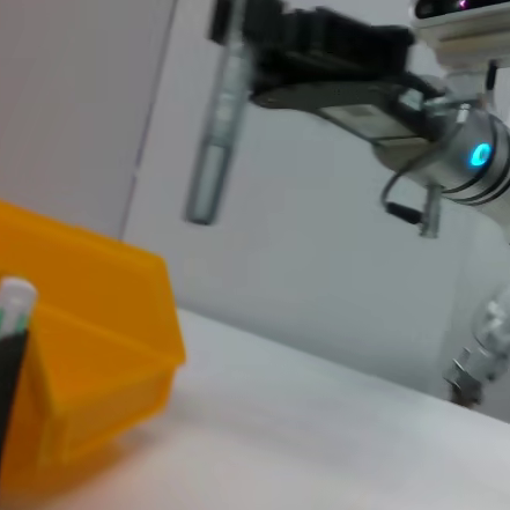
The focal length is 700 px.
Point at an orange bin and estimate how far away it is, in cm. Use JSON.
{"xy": [78, 324], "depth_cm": 49.0}
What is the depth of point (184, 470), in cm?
45.6
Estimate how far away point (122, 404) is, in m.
0.419
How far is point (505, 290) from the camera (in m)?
2.006
